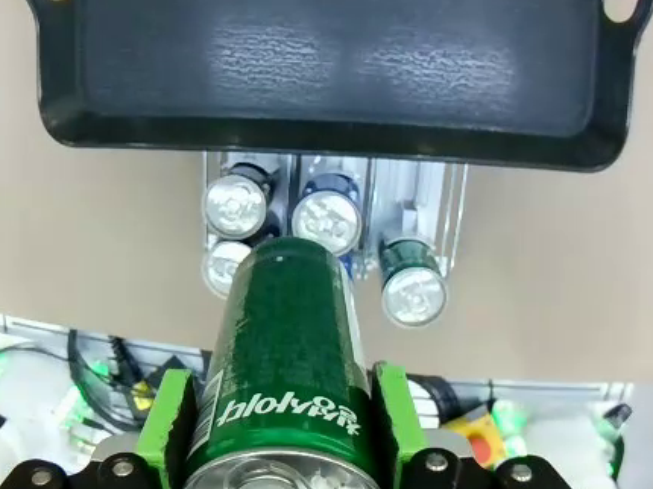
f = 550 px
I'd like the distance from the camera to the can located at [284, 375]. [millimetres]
124 millimetres.
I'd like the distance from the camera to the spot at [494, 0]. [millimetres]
316 millimetres.
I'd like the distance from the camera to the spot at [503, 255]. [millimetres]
562 millimetres.
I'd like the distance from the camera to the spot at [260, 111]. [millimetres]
348 millimetres.
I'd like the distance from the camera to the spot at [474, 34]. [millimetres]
324 millimetres.
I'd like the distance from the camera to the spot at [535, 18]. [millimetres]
317 millimetres.
